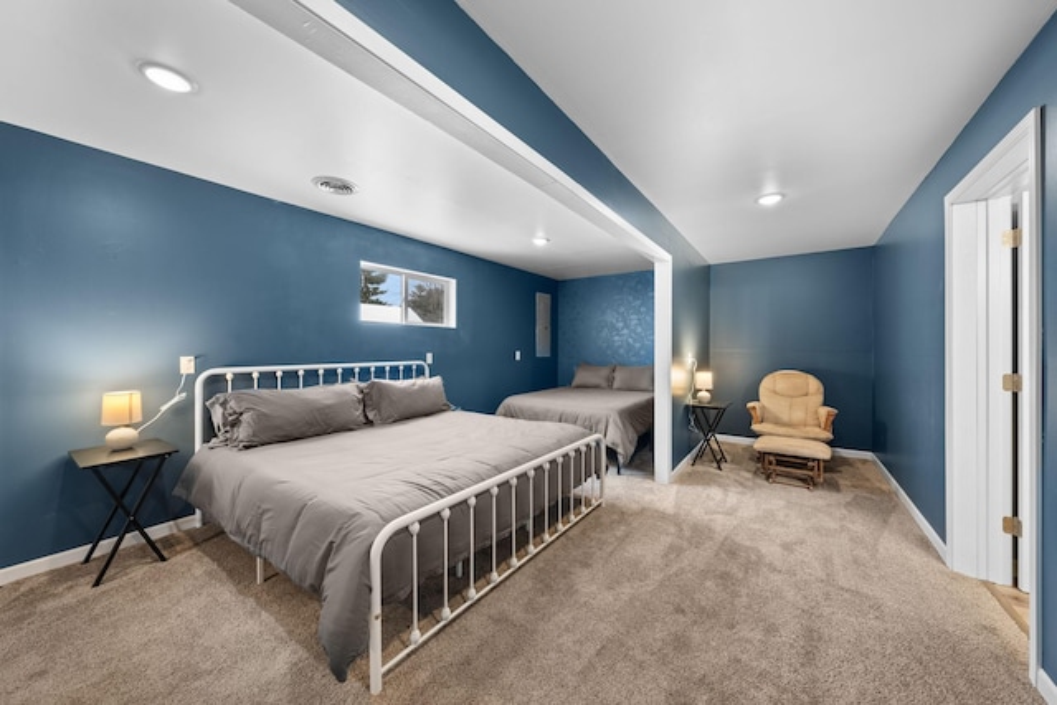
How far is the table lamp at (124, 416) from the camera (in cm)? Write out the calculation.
Endpoints: (121, 390), (121, 449)
True size ≈ 34.0 cm
Size in pixels = 449 − 390 = 59 px
Focal length ≈ 410 px
Distance = focal length × true size ÷ size in pixels = 410 × 34.0 ÷ 59 = 236.3 cm
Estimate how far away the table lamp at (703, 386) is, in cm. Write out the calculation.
Endpoints: (703, 370), (703, 403)
True size ≈ 37.9 cm
Size in pixels = 403 − 370 = 33 px
Distance = focal length × true size ÷ size in pixels = 410 × 37.9 ÷ 33 = 470.9 cm
